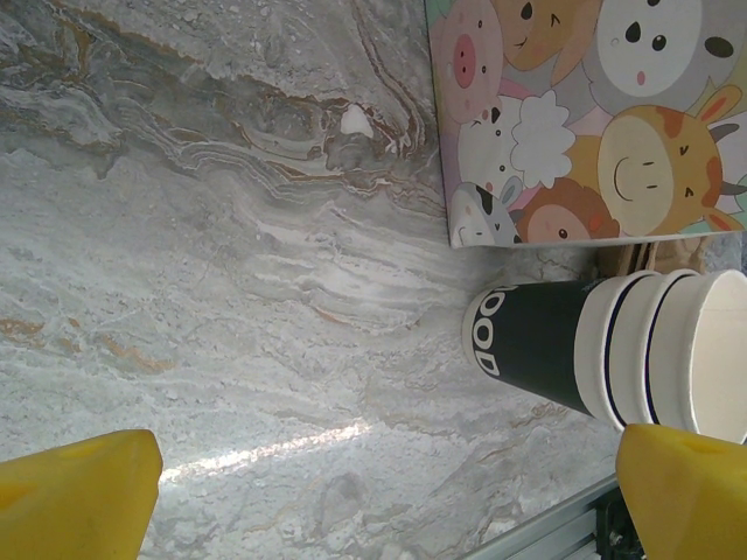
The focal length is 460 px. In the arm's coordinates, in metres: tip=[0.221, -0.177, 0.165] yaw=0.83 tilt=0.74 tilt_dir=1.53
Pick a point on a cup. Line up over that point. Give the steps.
Cup: at (628, 337)
Where the gripper would land: (204, 355)
Error right in the image ≈ 0.159 m
Error up in the image ≈ 0.008 m
Image right, in the arm's axes = (cos(yaw), sin(yaw)) = (cos(0.83), sin(0.83)) = (0.675, 0.738)
Image up, in the arm's axes = (-sin(yaw), cos(yaw)) = (-0.738, 0.675)
Move = error right * image right + error up * image up = 0.159 * (0.675, 0.738) + 0.008 * (-0.738, 0.675) = (0.101, 0.123) m
New position = tip + move = (0.221, -0.177) + (0.101, 0.123) = (0.322, -0.054) m
Length of the move = sqrt(0.101^2 + 0.123^2) = 0.159 m
Lined up before the move (within 0.02 m)? 0.159 >= 0.02, so no
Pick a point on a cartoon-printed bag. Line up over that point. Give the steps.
Cartoon-printed bag: at (592, 117)
Where the gripper would land: (204, 355)
Error right in the image ≈ 0.131 m
Error up in the image ≈ 0.105 m
Image right, in the arm's axes = (cos(yaw), sin(yaw)) = (cos(0.83), sin(0.83)) = (0.675, 0.738)
Image up, in the arm's axes = (-sin(yaw), cos(yaw)) = (-0.738, 0.675)
Move = error right * image right + error up * image up = 0.131 * (0.675, 0.738) + 0.105 * (-0.738, 0.675) = (0.011, 0.168) m
New position = tip + move = (0.221, -0.177) + (0.011, 0.168) = (0.232, -0.009) m
Length of the move = sqrt(0.011^2 + 0.168^2) = 0.168 m
Lined up before the move (within 0.02 m)? 0.168 >= 0.02, so no
